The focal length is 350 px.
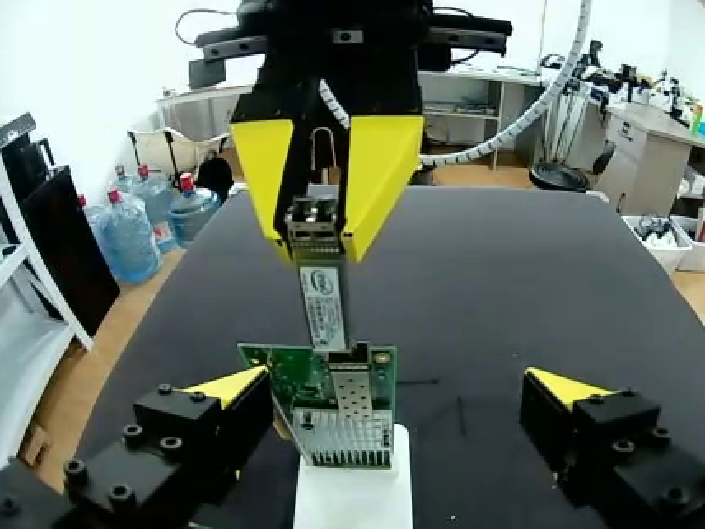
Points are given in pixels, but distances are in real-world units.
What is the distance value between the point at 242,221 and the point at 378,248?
22.1 centimetres

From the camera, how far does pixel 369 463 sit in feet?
0.69

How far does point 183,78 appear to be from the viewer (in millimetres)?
2421

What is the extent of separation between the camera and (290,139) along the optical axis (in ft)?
0.39

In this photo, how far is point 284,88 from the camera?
0.13m

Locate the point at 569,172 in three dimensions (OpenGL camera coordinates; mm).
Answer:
(1083, 462, -1455)

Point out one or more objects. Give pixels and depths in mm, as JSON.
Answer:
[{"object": "optical module", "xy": [325, 289], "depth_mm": 109}]

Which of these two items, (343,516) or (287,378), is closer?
(287,378)

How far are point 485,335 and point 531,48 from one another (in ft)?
9.20

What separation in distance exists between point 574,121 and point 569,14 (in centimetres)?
109.0

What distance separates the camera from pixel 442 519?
0.610 feet

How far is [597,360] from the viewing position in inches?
10.61

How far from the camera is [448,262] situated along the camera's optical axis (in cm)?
40.5

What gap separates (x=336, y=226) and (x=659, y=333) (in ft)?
1.32

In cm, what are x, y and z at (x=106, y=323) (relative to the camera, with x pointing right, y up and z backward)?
(-120.2, -29.8, -135.3)

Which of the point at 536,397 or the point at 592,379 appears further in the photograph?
the point at 592,379

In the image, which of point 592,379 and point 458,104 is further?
point 458,104

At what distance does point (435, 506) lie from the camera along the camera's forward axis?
0.20 meters
